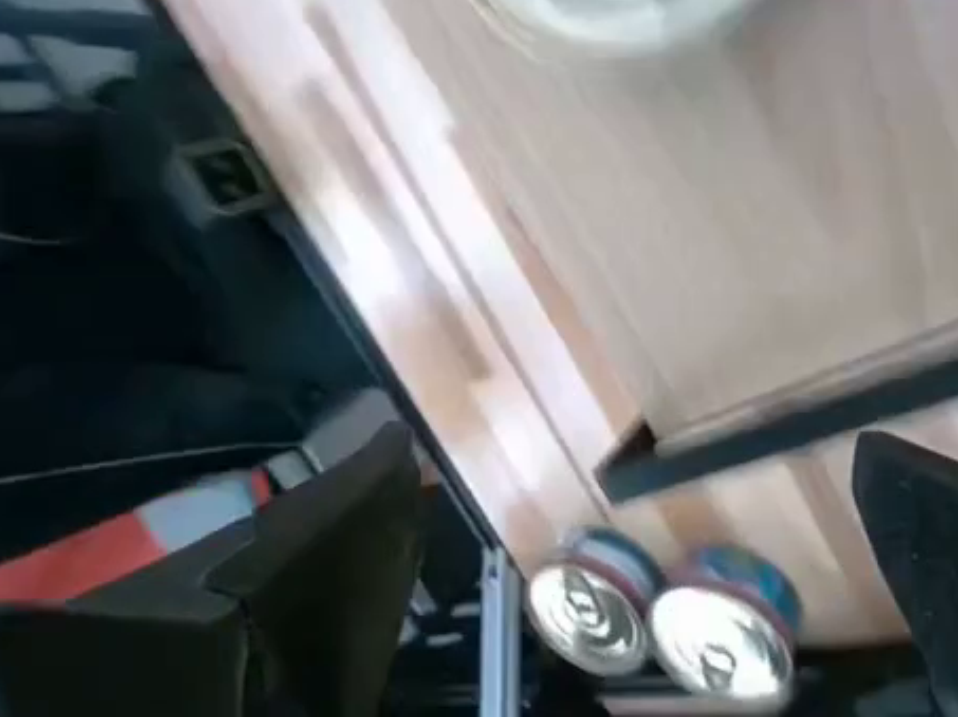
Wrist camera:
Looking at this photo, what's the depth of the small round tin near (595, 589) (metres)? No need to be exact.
0.41 m

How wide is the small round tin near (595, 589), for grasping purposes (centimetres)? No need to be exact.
8 cm

